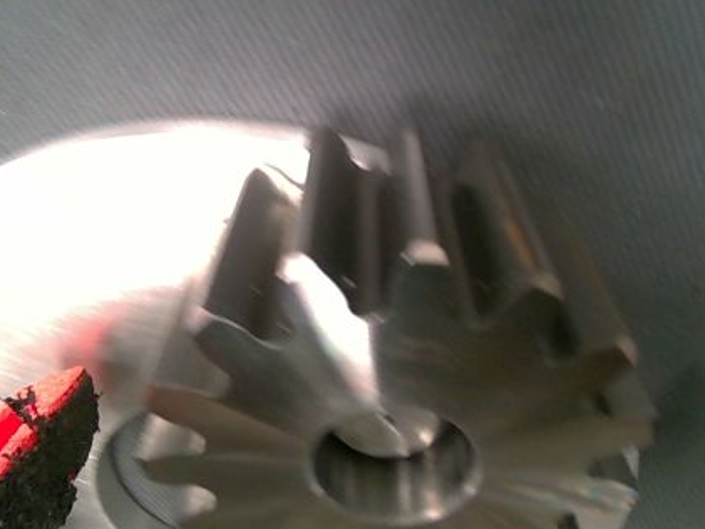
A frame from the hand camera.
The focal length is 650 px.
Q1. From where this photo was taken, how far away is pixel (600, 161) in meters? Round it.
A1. 0.09 m

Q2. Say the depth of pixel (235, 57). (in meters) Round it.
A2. 0.08 m

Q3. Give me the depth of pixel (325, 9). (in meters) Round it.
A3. 0.08 m

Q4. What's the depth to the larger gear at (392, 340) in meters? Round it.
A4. 0.06 m

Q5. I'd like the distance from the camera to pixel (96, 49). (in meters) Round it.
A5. 0.08 m

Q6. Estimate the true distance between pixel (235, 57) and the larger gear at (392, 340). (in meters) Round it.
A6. 0.04 m

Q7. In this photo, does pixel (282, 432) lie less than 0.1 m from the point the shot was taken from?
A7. yes

